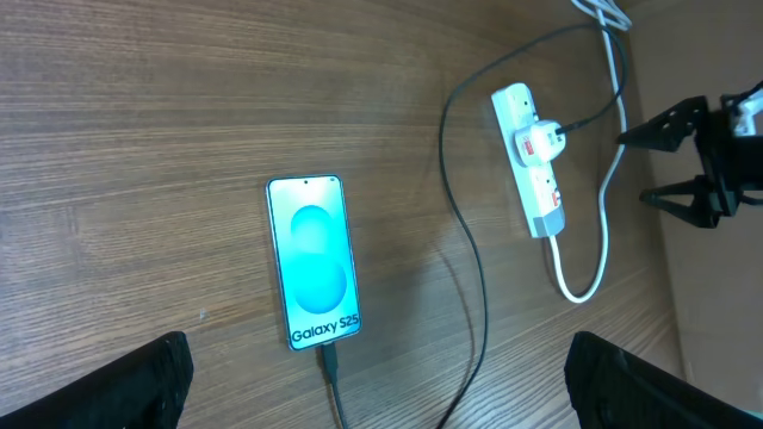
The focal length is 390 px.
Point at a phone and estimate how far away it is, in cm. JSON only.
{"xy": [305, 198], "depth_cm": 33.5}
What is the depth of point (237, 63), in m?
0.323
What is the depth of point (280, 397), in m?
0.314
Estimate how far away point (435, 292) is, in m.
0.418
